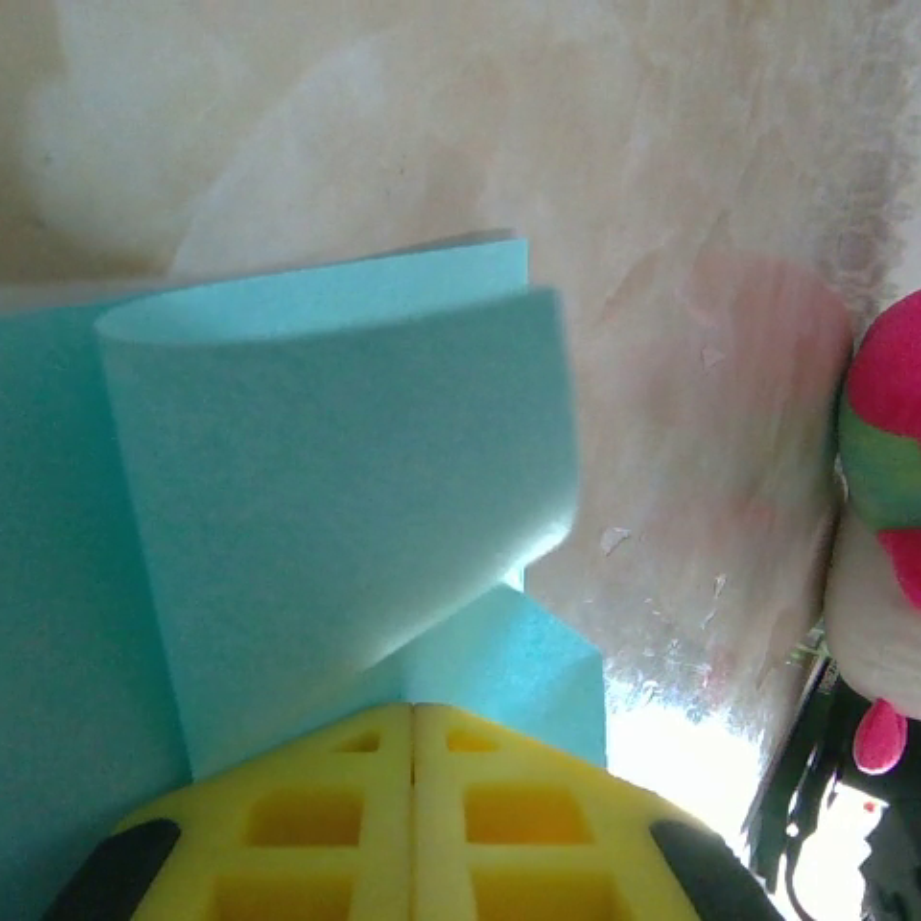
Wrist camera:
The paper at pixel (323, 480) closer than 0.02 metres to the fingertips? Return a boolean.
false
